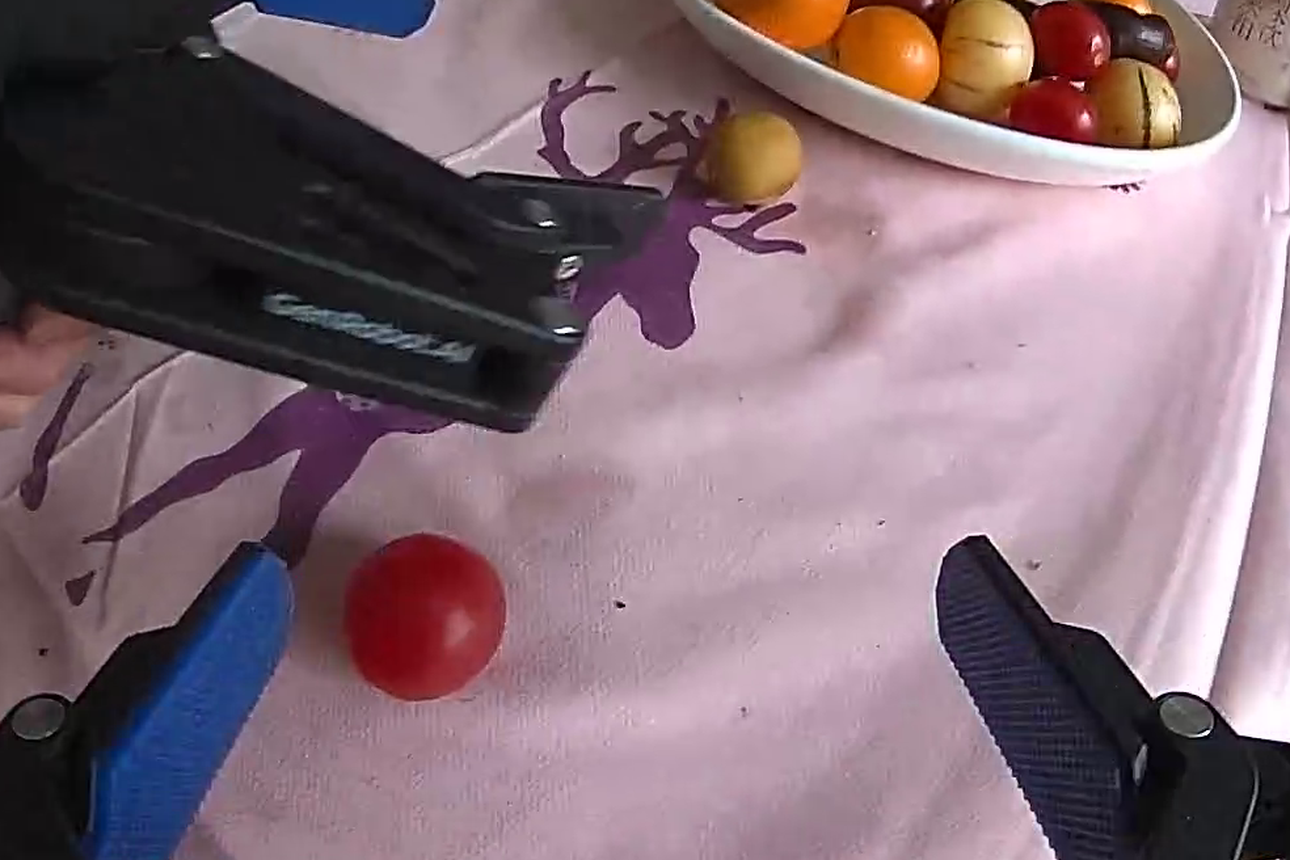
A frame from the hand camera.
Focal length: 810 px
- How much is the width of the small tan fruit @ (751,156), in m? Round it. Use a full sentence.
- To grasp the small tan fruit @ (751,156), the gripper must open about 0.03 m.
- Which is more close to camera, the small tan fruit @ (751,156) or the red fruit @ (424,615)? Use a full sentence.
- Between the small tan fruit @ (751,156) and the red fruit @ (424,615), the one that comes first in depth is the red fruit.
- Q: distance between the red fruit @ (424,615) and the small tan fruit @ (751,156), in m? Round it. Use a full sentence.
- In the real scene, the red fruit @ (424,615) and the small tan fruit @ (751,156) are separated by 0.15 m, point to point.
